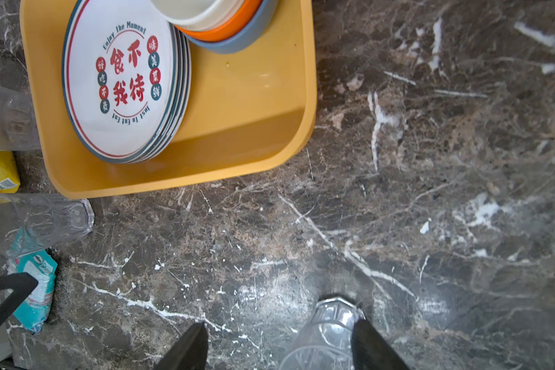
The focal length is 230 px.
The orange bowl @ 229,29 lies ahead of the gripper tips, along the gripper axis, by 0.185 m.
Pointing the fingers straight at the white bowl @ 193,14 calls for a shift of 0.068 m to the left and 0.131 m up.
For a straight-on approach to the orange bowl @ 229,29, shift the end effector 0.043 m to the left and 0.125 m up.
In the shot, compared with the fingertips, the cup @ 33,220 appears higher.
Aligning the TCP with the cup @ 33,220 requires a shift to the left.
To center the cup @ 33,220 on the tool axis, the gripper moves 0.332 m to the left and 0.072 m down.
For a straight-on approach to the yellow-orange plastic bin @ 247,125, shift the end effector 0.035 m to the left and 0.043 m up.
